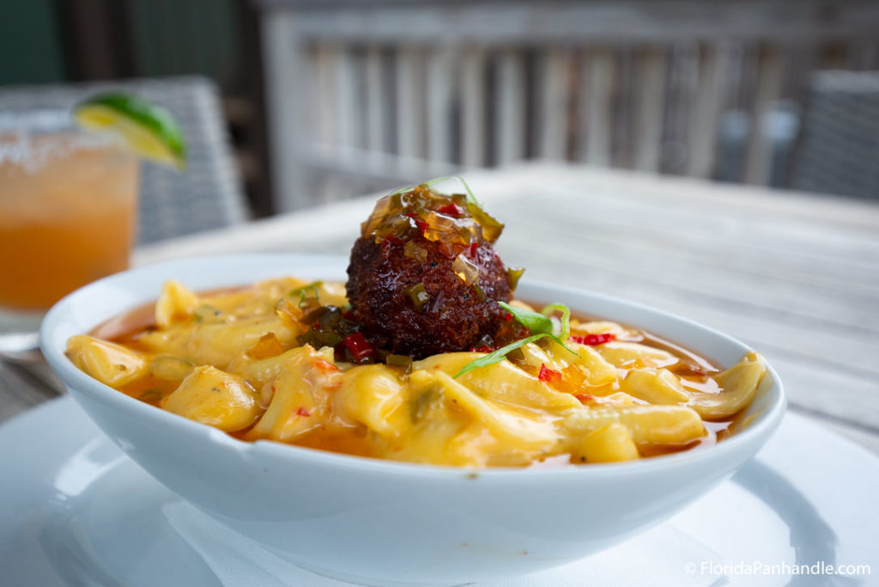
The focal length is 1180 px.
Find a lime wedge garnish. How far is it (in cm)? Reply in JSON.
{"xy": [136, 125], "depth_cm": 47.0}
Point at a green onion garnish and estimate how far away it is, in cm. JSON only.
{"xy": [505, 351], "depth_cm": 28.7}
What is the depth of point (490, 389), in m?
0.285
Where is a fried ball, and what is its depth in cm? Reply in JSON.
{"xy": [427, 276], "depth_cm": 29.6}
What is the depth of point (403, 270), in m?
0.296
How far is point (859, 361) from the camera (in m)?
0.415
